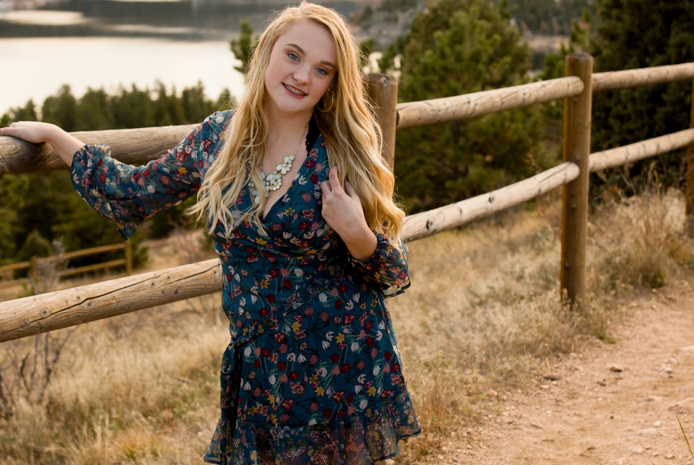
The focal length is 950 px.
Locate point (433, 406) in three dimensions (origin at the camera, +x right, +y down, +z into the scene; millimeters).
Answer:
(348, 711, 3918)

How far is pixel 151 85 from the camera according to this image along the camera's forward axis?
5910cm

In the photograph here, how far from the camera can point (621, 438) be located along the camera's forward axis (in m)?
3.85

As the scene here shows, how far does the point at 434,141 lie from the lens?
14586mm

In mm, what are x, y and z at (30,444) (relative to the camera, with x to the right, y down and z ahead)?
(-1544, 1035, 4540)

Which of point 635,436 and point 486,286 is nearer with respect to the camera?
point 635,436

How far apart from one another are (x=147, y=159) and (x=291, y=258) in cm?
108

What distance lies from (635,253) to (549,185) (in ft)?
4.39

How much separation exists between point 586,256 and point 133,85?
48727 mm

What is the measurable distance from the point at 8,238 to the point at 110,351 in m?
16.9

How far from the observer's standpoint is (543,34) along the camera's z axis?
47.6 m

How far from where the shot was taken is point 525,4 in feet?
164

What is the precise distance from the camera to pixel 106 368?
17.3ft

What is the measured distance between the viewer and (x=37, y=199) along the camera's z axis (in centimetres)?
3715

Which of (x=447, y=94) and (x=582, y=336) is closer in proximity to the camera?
(x=582, y=336)

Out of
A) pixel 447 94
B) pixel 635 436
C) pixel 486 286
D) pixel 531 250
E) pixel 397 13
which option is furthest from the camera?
pixel 397 13

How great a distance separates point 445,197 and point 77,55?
65985 millimetres

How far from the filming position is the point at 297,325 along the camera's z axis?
6.78 feet

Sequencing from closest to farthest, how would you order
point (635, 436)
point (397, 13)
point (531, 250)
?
point (635, 436)
point (531, 250)
point (397, 13)

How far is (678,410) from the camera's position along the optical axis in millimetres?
4054

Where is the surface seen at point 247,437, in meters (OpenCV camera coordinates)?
(-0.23, 0.46, 2.15)

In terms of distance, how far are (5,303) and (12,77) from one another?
61.8 m

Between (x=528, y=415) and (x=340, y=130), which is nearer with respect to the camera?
(x=340, y=130)
